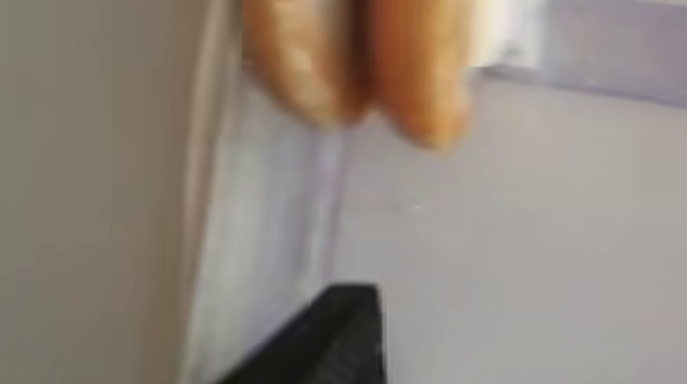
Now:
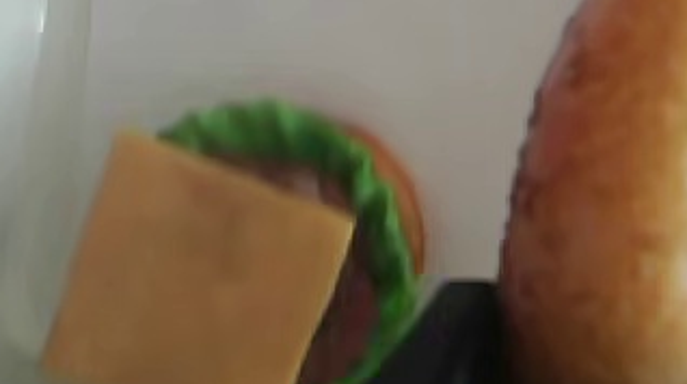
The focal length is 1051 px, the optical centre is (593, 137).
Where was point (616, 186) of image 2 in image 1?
moved
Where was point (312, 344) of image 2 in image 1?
out of view
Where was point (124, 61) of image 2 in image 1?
out of view
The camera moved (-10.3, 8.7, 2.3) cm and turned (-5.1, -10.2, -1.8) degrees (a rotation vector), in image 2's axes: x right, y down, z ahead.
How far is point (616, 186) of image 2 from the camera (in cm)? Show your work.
Match in image 1: it moved, so can't triangulate
Estimated depth ≈ 9.5 cm
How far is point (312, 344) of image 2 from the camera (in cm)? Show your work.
Match in image 1: out of view, so can't triangulate
Estimated depth ≈ 35.7 cm
